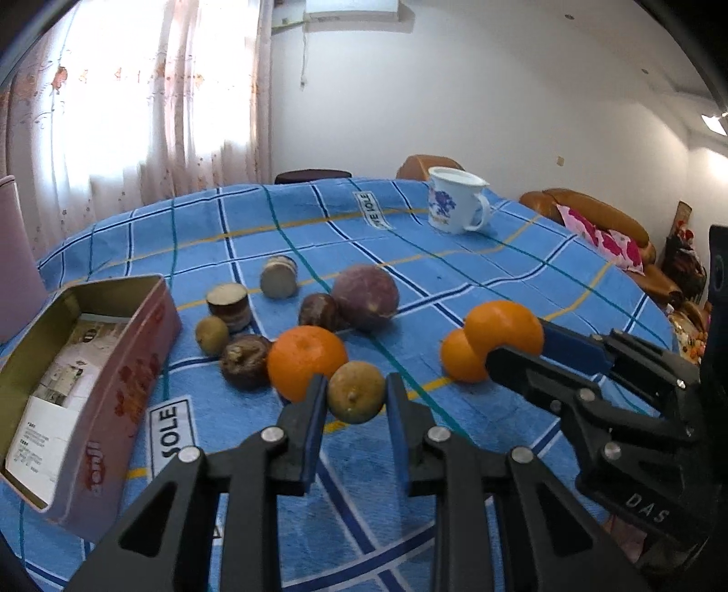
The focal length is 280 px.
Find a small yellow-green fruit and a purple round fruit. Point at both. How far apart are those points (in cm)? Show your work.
Small yellow-green fruit: pixel (356, 392), depth ≈ 10.7 cm
Purple round fruit: pixel (365, 297), depth ≈ 19.1 cm
Difference across the image ≈ 4.2 cm
Depth difference = 19.1 - 10.7 = 8.4 cm
Total distance = √(difference across the image² + depth difference²) = √(4.2² + 8.4²) = 9.4 cm
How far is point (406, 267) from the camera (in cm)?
30.4
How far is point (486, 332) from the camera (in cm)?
11.5
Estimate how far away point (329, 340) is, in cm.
15.7
